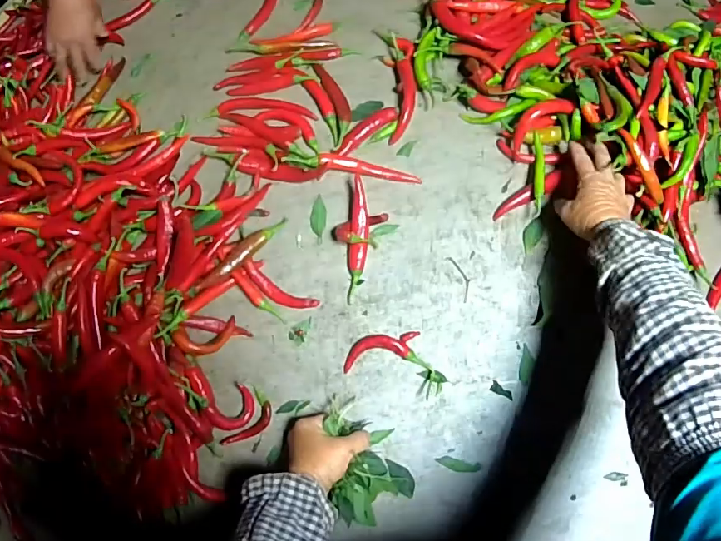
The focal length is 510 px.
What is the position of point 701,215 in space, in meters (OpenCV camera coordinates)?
(0.480, -0.073, 0.605)

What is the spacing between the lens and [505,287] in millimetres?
601

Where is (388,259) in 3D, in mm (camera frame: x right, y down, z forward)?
(33, -13, 615)

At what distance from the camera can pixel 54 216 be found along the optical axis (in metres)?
0.570

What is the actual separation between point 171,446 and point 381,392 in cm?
25.4

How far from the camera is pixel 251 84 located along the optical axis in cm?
67.1

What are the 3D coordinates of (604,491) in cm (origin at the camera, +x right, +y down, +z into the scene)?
(29.3, 27.4, 53.2)

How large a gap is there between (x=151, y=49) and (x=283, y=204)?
0.369 m

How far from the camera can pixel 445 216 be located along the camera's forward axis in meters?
0.623

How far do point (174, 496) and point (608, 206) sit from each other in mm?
594

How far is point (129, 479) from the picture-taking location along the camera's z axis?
528 millimetres

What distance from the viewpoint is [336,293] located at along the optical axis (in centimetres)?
60.9

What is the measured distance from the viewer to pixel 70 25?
1.909 feet

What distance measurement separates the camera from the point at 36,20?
2.247 feet

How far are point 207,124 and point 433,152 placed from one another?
31.0 centimetres

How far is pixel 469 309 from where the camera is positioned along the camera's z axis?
596 mm

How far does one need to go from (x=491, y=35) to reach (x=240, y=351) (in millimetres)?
536
